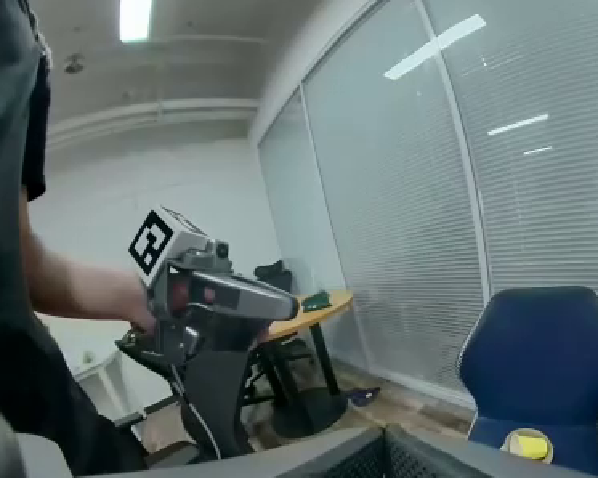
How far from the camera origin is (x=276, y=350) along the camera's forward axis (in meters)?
1.322

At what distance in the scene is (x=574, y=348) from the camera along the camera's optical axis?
291mm

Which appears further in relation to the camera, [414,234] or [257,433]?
[257,433]

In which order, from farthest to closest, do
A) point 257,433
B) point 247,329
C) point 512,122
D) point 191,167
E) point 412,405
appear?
point 191,167, point 257,433, point 412,405, point 512,122, point 247,329

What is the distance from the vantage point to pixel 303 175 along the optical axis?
215.2cm

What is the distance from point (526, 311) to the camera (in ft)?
1.369

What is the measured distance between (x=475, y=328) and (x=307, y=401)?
155.6cm

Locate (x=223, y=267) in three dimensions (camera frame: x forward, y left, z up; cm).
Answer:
(28.7, 8.5, -2.9)

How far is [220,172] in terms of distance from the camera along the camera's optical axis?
2.909 m

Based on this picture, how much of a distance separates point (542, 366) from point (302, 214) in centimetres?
208.3

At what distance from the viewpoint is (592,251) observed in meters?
0.453

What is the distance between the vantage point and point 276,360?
1.313 meters

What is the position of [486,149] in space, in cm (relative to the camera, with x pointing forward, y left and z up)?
(81.9, -71.8, 41.9)

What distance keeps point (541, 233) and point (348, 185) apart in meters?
1.189

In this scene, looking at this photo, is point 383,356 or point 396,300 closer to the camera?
point 396,300

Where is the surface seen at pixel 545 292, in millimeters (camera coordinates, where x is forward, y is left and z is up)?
(399, -609, -99)

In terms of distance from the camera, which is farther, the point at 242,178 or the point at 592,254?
the point at 242,178

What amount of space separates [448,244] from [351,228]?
740 millimetres

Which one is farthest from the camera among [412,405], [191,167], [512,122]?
[191,167]

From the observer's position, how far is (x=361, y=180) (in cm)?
152.8

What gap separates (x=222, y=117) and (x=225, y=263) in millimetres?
3009

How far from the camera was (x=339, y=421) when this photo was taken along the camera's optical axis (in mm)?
1281

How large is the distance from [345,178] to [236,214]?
1567 millimetres
